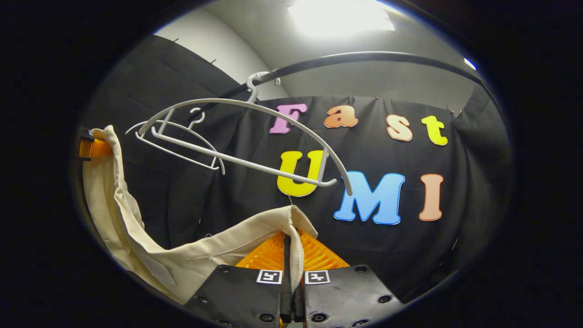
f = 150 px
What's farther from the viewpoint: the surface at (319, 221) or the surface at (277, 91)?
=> The surface at (277, 91) is further.
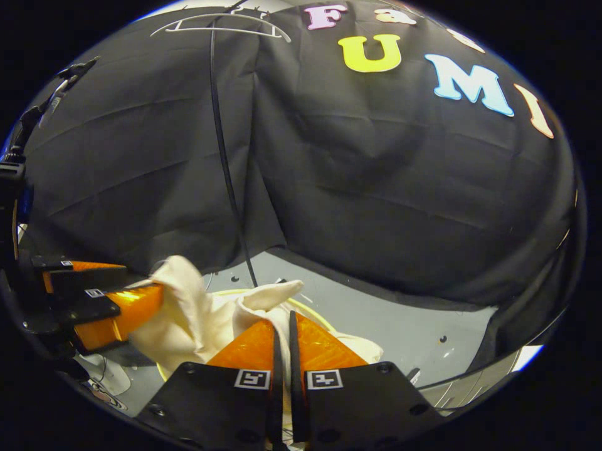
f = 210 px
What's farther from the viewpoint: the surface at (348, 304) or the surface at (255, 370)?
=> The surface at (348, 304) is further.
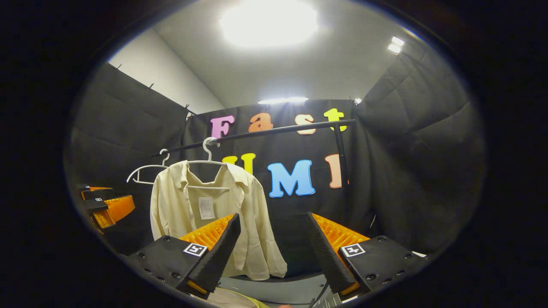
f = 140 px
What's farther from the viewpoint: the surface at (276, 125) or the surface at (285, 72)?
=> The surface at (285, 72) is further.
